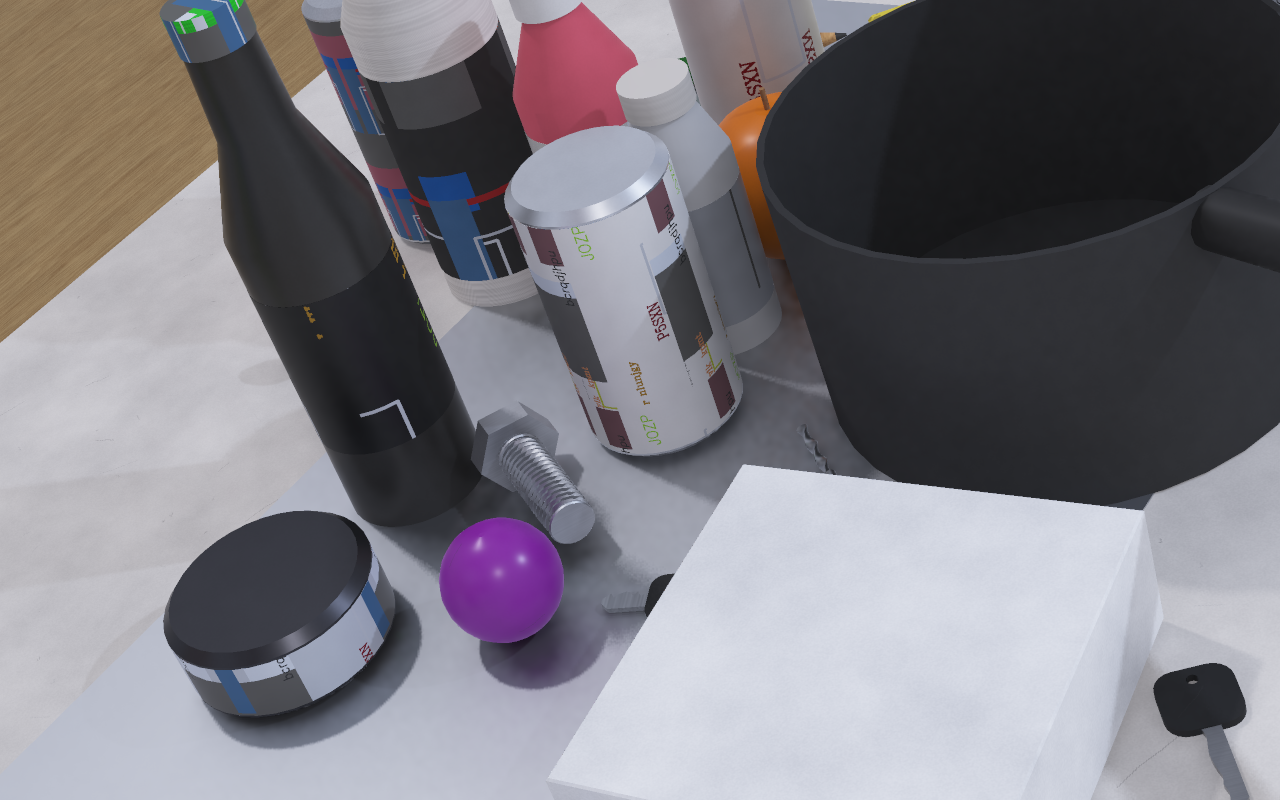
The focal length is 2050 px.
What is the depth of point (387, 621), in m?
0.788
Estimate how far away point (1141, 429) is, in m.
0.718
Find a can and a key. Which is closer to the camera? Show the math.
Can: pixel (625, 289), depth ≈ 78.0 cm
Key: pixel (1205, 714), depth ≈ 64.9 cm
Depths: 64.9 < 78.0
Answer: key
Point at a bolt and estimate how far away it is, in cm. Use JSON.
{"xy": [532, 469], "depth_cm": 81.1}
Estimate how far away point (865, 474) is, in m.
0.789
